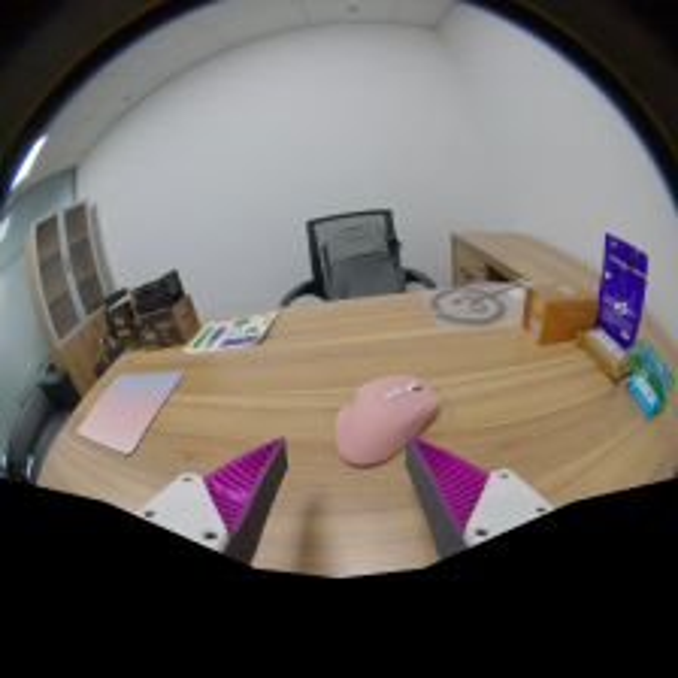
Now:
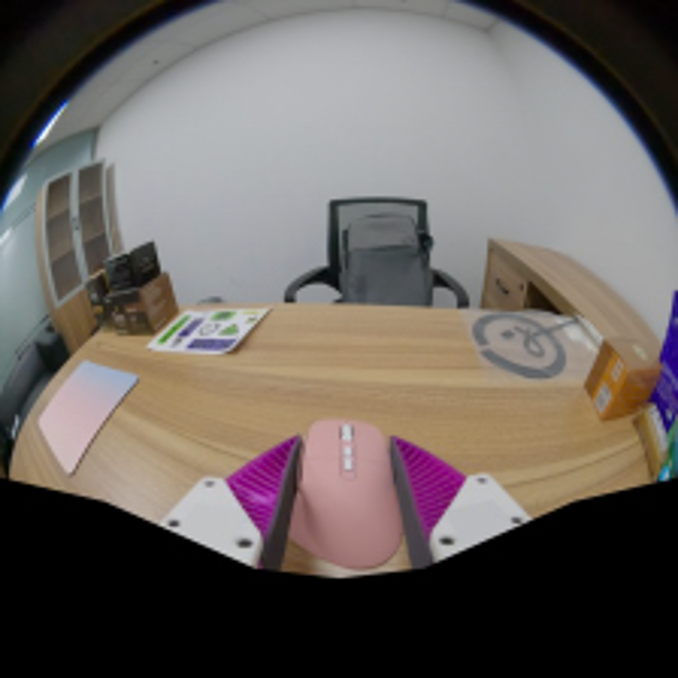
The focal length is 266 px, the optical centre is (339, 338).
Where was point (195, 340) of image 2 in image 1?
[225, 340]
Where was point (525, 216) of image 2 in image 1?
[484, 207]
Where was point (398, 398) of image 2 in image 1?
[380, 347]
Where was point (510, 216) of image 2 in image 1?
[470, 209]
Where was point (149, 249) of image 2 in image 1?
[174, 276]
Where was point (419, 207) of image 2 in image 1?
[385, 216]
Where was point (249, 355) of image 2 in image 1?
[272, 342]
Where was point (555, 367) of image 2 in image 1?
[496, 316]
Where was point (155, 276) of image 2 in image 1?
[181, 297]
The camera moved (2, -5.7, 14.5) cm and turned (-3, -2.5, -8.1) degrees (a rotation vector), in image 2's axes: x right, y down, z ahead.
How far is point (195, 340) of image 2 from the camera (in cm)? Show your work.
Match in image 1: (225, 340)
Lens distortion: too large to triangulate
Depth ≈ 38.2 cm
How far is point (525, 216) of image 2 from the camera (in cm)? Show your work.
Match in image 1: (484, 207)
Lens distortion: too large to triangulate
Depth ≈ 114.4 cm
